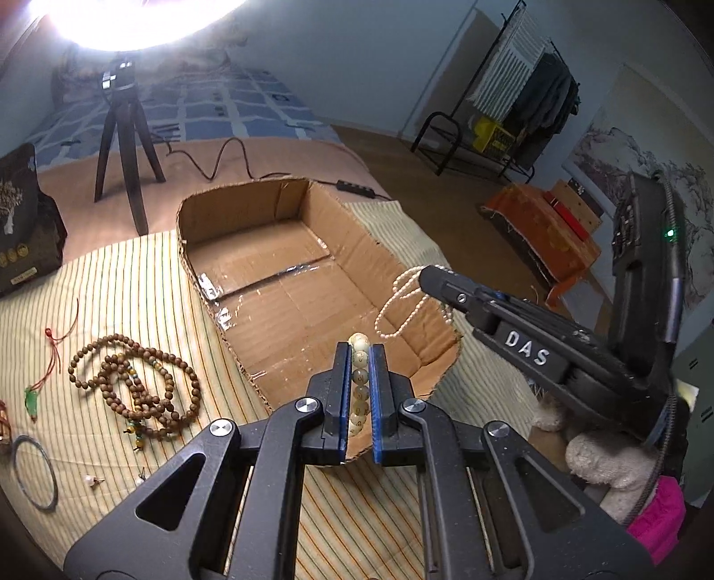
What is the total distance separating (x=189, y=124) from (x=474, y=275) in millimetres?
1112

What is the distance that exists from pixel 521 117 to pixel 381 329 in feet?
7.261

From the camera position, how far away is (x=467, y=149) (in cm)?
167.4

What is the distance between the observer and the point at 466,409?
263mm

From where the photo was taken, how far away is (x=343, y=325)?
0.269 metres

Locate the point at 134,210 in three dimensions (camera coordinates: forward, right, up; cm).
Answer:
(23.3, -25.8, 8.4)

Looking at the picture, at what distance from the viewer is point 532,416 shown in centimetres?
29.3

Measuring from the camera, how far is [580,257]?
108.0cm

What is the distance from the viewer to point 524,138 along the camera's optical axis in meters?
1.775

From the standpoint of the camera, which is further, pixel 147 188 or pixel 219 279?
pixel 147 188

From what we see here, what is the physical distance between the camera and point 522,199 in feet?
4.269

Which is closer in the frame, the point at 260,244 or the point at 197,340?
the point at 197,340

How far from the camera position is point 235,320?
0.753 ft

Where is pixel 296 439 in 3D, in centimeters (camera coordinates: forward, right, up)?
(6.5, -1.7, -4.2)

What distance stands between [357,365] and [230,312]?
159 millimetres

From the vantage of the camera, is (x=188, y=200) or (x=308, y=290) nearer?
(x=188, y=200)

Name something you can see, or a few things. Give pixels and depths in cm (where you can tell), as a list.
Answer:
- open cardboard box (286, 308): 25.8 cm
- small earring (92, 481)
- brown bead necklace (139, 393)
- striped cloth (134, 286): 20.4 cm
- thin dark ring (36, 478)

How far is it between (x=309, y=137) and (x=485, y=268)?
942mm
